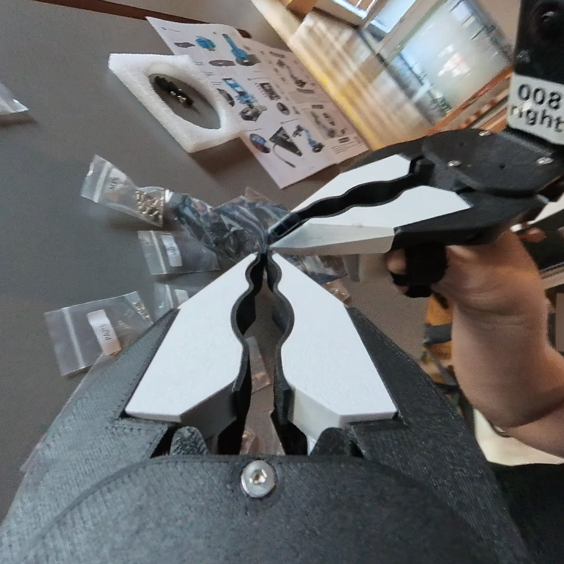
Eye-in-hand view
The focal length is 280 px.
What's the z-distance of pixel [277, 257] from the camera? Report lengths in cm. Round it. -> About 13 centimeters.
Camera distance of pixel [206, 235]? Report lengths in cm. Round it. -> About 17 centimeters.
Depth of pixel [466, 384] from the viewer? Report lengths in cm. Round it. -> About 33 centimeters.
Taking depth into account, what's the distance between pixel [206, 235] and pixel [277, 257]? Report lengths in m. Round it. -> About 0.06 meters.
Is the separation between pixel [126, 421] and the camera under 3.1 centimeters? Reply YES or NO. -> NO.
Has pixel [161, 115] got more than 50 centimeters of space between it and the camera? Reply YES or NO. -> NO.
